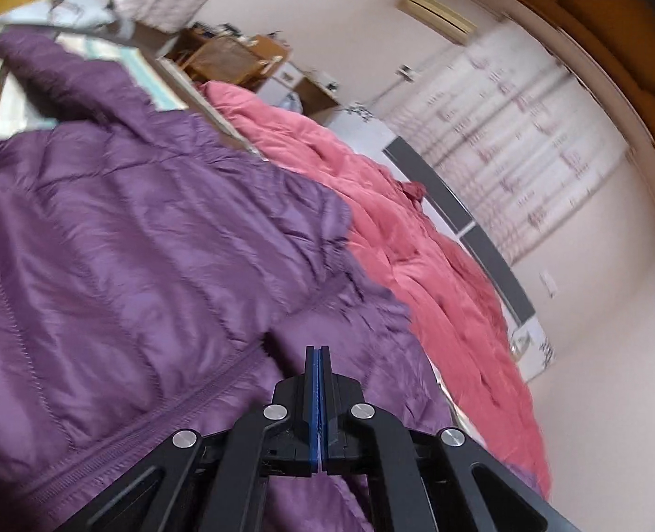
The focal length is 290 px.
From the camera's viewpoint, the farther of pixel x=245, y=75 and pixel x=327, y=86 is pixel x=327, y=86.
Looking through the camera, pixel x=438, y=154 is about 208.1 cm away.
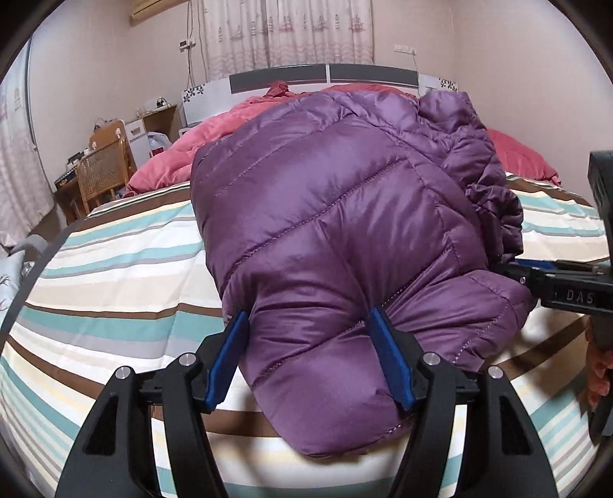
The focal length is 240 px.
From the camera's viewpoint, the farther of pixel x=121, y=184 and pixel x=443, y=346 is pixel x=121, y=184.
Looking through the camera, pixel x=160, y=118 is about 177.5 cm away.
